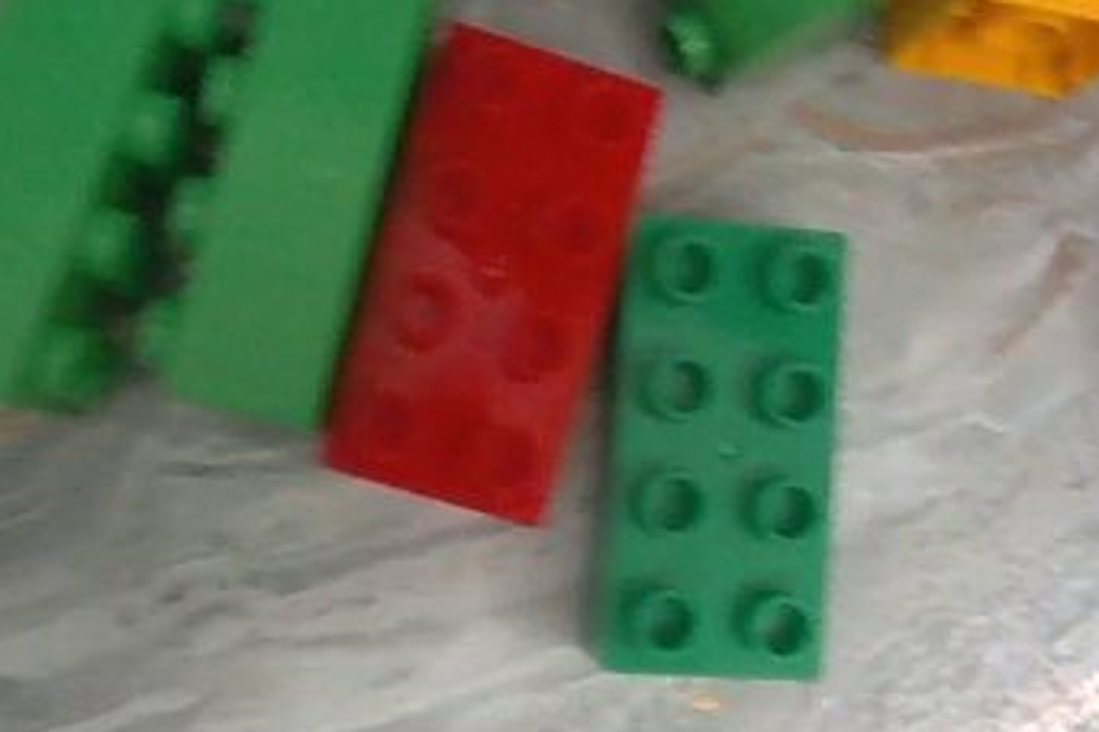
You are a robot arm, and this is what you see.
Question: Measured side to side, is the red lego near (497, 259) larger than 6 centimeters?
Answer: No.

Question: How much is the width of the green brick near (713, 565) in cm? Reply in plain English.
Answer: 3.1 centimeters or so.

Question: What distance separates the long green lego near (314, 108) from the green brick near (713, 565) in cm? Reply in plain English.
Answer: Looks like 8.0 centimeters.

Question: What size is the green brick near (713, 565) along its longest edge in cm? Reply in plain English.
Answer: Roughly 6.3 centimeters at its longest.

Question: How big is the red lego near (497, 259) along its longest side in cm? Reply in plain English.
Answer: Approximately 6.2 centimeters.

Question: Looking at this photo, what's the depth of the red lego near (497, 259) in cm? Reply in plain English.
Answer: I'd estimate 17.2 centimeters.

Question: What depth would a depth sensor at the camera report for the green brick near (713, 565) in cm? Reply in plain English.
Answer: That's 17.5 centimeters.

